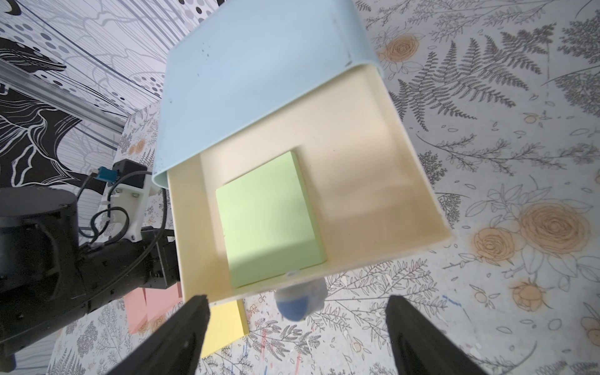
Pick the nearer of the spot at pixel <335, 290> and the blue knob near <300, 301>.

The blue knob near <300, 301>

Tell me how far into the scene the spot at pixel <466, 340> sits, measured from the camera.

~6.9 inches

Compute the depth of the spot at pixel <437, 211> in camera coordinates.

~3.7 inches

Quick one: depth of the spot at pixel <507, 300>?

~6.7 inches

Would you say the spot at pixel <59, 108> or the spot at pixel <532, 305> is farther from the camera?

The spot at pixel <59, 108>

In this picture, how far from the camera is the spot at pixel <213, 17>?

~7.0 inches

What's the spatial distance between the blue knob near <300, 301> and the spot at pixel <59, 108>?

~32.4 inches

